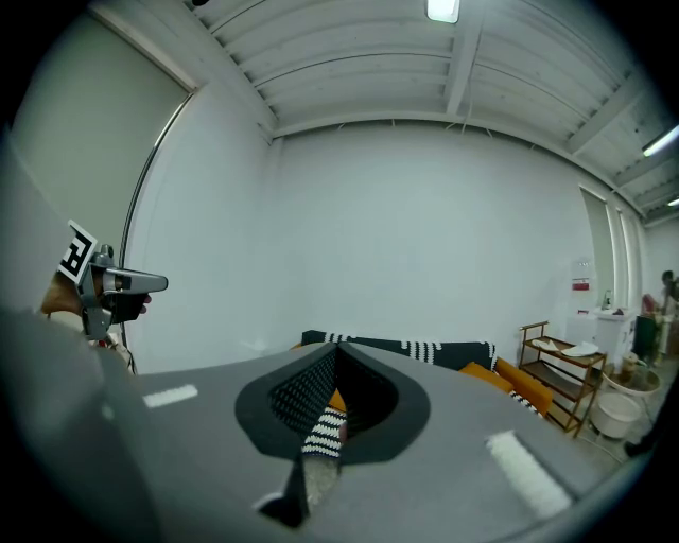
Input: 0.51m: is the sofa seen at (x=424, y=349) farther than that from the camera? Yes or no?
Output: Yes
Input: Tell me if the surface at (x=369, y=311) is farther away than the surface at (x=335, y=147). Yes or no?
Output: No
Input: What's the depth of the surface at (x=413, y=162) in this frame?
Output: About 1.24m
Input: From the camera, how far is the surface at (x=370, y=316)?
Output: About 1.21m
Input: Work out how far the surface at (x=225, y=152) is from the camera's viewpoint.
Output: About 1.03m
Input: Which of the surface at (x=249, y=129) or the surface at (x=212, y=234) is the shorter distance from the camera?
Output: The surface at (x=212, y=234)
